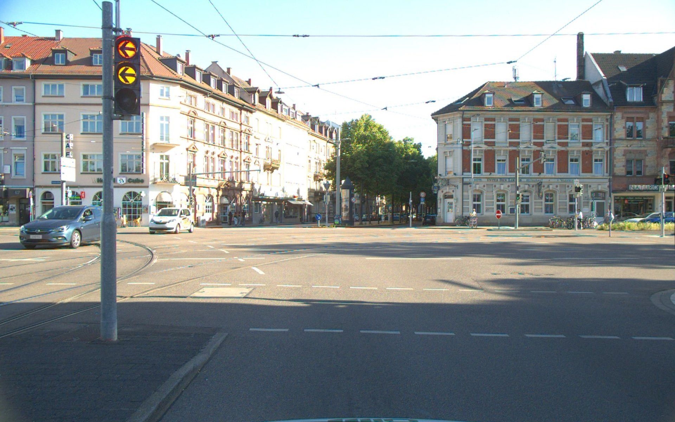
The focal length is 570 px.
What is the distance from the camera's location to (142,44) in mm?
6180

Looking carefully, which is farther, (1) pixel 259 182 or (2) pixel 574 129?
(1) pixel 259 182

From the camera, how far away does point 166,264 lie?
14507 millimetres

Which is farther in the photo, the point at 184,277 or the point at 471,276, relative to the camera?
the point at 471,276

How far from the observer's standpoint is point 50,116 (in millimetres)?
57197

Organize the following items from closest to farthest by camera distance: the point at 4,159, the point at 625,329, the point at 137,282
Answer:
1. the point at 625,329
2. the point at 137,282
3. the point at 4,159

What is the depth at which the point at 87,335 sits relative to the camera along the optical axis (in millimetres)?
6416

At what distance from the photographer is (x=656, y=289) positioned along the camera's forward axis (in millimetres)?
11251

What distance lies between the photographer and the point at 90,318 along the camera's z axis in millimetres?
7394

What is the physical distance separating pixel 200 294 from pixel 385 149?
61.1 meters

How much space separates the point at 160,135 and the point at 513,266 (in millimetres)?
49108

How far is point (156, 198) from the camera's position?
57.3 meters

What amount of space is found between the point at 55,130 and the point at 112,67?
57798mm

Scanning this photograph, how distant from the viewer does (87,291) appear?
9756 mm

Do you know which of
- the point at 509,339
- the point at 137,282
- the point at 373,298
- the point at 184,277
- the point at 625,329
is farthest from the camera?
the point at 184,277

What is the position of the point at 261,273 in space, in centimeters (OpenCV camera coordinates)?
(-182, 139, 1262)

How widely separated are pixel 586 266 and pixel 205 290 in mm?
10310

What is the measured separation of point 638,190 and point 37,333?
59647mm

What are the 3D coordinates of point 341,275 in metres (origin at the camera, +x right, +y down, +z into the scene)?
(-0.04, 1.43, 12.55)

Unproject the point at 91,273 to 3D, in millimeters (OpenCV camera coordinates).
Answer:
(-5547, 1385, 12516)

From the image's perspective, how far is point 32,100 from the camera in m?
57.0

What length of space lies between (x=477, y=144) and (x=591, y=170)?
12059 mm
